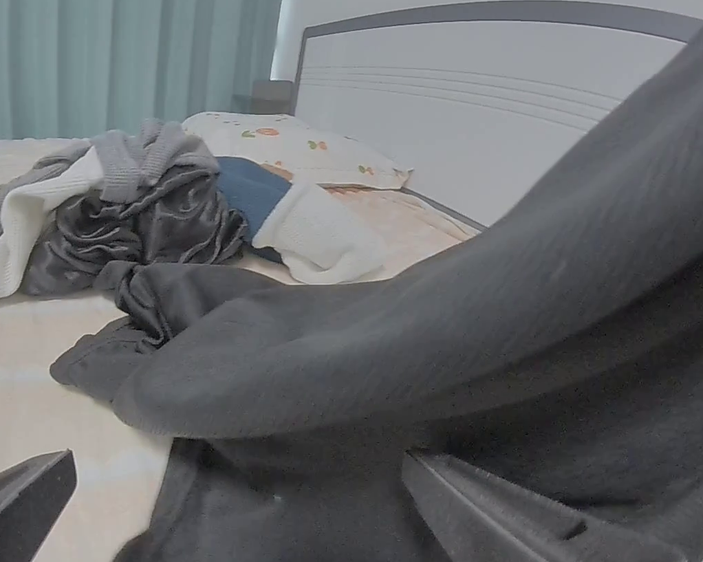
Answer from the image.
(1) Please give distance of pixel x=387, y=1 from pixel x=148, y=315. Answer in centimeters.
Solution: ~104.2 cm.
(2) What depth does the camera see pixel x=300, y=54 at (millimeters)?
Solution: ~1179 mm.
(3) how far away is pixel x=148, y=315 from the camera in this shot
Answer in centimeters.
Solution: ~19.5 cm.
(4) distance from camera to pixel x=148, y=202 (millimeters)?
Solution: ~258 mm.
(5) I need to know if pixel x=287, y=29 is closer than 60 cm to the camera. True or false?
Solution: False.
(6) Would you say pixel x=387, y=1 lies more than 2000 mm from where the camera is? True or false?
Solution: False.
